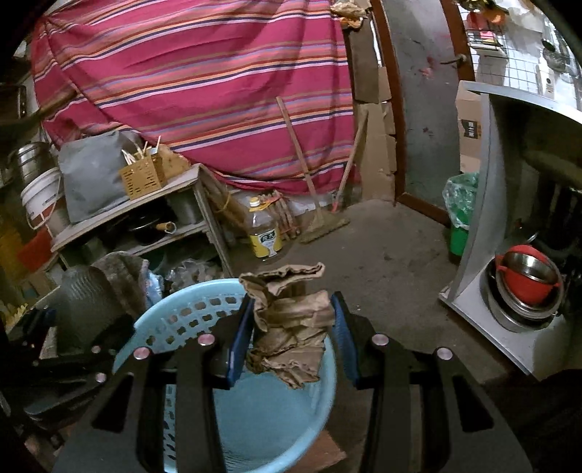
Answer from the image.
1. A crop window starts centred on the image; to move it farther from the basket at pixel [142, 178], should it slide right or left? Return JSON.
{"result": "right"}
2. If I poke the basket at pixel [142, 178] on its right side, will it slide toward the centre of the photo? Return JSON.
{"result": "no"}
